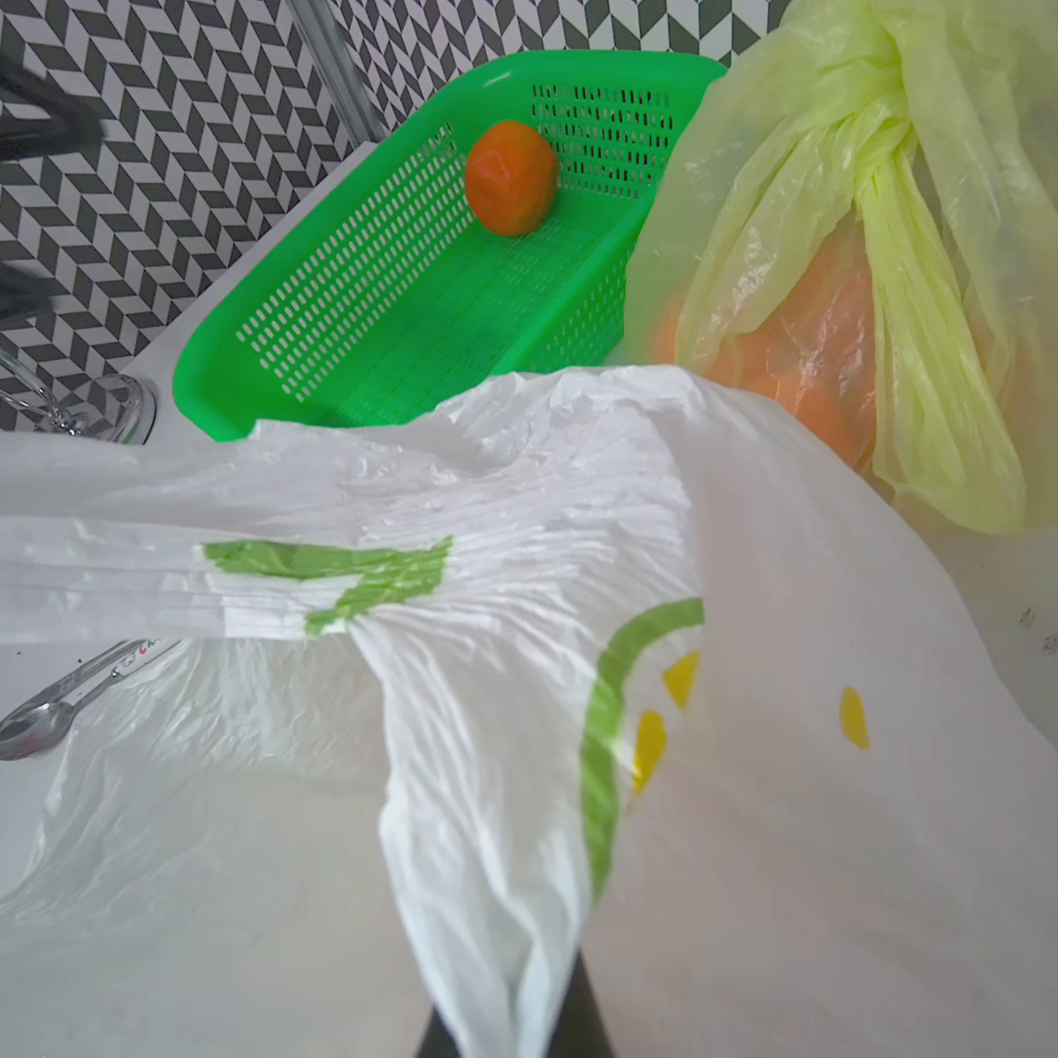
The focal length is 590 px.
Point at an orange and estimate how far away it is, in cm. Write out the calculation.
Position in the image: (513, 161)
Endpoints: (466, 161), (554, 196)
Apparent size = √((554 - 466)² + (196 - 161)²) = 95 px
True size ≈ 8.0 cm
Depth = focal length · true size / apparent size = 590 · 8.0 / 95 = 49.7 cm
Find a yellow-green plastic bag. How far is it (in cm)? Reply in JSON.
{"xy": [1025, 146], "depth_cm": 18.8}
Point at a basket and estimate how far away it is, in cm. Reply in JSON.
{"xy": [394, 304], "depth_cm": 53.8}
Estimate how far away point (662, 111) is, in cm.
42.7
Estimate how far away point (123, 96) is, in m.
0.591
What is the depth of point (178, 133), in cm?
63.9
